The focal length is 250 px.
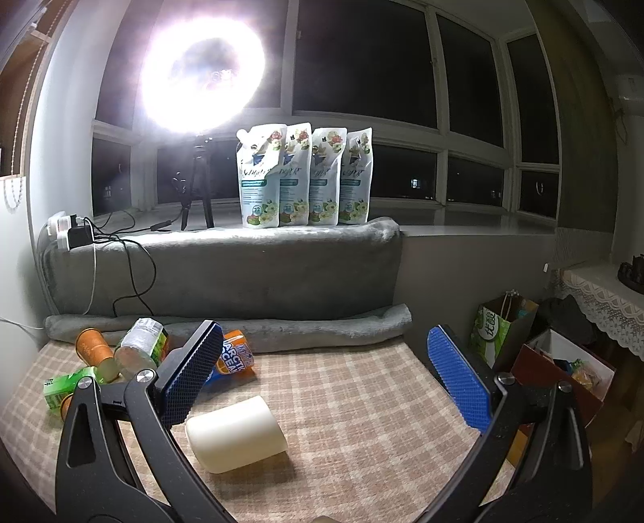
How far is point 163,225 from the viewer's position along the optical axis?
48.3 cm

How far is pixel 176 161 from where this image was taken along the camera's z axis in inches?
39.88

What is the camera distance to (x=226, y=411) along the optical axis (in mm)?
208

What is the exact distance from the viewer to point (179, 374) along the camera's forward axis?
0.07m

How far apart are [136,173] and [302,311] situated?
1077 millimetres

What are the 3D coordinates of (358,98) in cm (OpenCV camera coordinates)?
(18.1, -80.5, 109.4)

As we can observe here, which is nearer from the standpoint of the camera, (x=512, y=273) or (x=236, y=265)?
(x=236, y=265)

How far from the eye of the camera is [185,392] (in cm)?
6.8

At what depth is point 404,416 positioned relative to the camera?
266mm

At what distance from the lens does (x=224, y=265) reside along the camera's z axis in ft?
1.32

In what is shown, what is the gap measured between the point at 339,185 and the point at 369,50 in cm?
113.2

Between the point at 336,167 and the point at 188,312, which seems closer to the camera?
the point at 188,312

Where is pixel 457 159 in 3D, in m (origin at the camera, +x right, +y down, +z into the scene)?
(0.828, -0.584, 1.294)

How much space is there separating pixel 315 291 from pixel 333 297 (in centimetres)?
3.8

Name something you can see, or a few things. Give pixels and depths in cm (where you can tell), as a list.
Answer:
- checked tablecloth [362, 402]: 29.9 cm
- box [564, 370]
- cream cup [236, 435]: 18.2 cm

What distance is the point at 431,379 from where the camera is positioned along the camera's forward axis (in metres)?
0.33

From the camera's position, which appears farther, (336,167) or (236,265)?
(336,167)

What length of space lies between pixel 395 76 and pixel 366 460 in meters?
1.56
